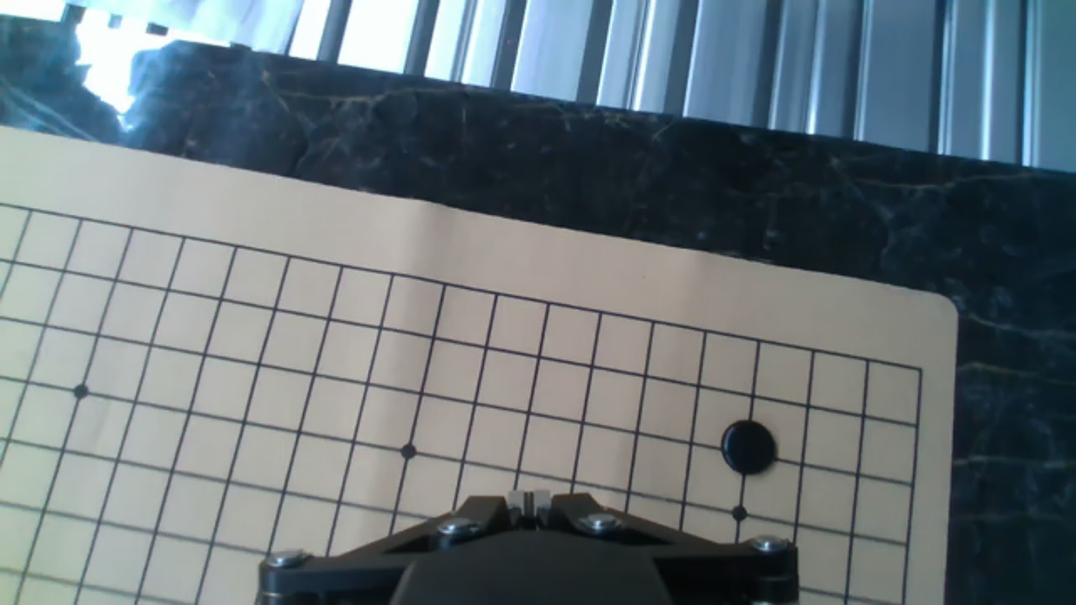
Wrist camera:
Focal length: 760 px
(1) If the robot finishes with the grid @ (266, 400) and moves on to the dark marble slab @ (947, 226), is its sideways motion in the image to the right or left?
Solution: Right.
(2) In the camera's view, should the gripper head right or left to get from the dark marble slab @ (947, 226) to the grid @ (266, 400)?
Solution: Left.
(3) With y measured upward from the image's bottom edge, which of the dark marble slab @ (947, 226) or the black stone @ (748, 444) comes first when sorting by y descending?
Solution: The dark marble slab.
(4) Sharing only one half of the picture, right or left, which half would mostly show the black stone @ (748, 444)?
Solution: Right.
